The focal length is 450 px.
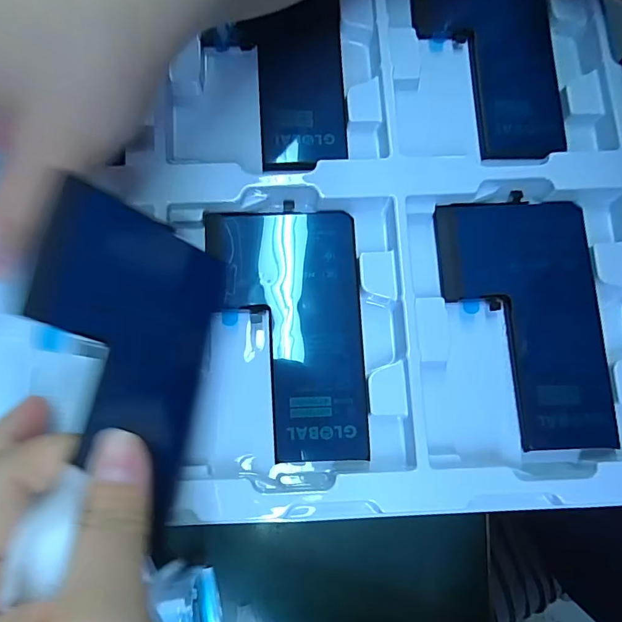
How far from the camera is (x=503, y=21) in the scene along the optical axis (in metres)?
0.257

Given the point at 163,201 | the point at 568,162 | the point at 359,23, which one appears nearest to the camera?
the point at 163,201

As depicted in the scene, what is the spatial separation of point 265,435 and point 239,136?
0.140 metres

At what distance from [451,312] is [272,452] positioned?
0.327ft

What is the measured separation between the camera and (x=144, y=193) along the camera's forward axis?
198 mm

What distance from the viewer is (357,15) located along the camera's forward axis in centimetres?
24.5

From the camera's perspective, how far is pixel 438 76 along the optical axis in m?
0.244

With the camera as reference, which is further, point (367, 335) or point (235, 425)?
point (367, 335)

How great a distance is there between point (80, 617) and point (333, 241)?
165 millimetres

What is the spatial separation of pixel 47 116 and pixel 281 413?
0.128 metres

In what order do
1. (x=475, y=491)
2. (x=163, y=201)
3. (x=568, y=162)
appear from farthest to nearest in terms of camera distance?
(x=568, y=162)
(x=163, y=201)
(x=475, y=491)

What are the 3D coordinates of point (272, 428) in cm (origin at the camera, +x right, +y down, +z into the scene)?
(-1.6, 5.0, 18.1)

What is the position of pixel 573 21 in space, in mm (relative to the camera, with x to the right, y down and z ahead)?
(124, -134, 255)

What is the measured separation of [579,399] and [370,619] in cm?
21.4

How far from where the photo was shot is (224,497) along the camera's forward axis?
16.2cm

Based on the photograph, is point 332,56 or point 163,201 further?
point 332,56

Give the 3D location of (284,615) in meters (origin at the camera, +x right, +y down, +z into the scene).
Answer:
(-0.018, 0.212, 0.278)

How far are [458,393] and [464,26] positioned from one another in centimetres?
17.9

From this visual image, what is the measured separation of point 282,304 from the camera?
0.645ft

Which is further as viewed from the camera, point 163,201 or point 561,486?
point 163,201

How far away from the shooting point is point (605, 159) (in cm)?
22.3

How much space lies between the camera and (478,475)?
0.565ft

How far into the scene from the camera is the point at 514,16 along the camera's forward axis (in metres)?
0.257
